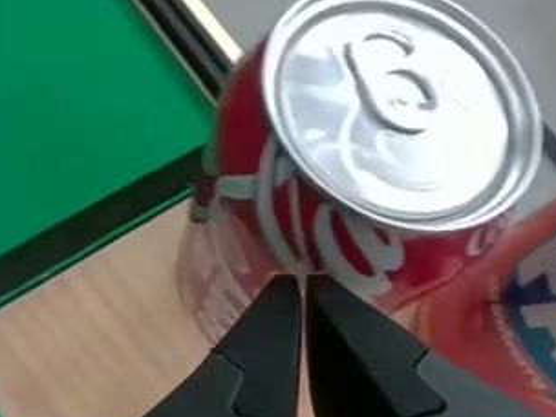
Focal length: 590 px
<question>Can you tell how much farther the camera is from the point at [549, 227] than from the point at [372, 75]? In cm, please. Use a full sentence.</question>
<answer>Measured from the camera, the point at [549, 227] sits behind the point at [372, 75] by 4.3 cm.</answer>
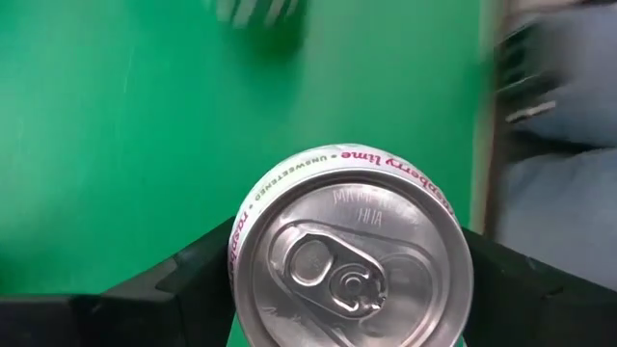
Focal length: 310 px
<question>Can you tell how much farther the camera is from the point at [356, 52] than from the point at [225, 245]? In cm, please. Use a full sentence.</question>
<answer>Measured from the camera, the point at [356, 52] sits behind the point at [225, 245] by 18.4 cm.</answer>
